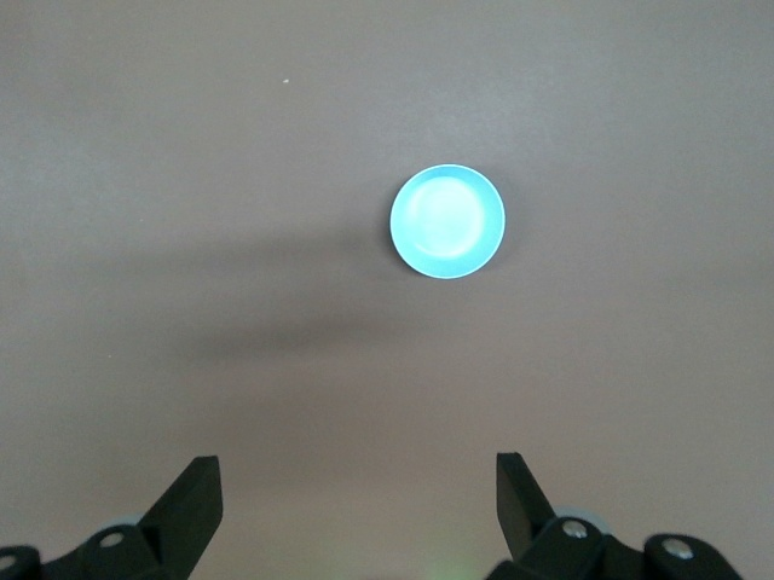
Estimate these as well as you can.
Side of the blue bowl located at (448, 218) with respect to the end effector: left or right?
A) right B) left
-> A
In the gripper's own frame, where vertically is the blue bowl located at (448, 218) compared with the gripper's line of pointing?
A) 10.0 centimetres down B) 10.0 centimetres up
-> B
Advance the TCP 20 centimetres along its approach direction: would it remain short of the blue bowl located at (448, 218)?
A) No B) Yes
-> B
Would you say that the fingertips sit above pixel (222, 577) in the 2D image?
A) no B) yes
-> B
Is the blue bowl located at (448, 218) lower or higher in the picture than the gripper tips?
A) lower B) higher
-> B
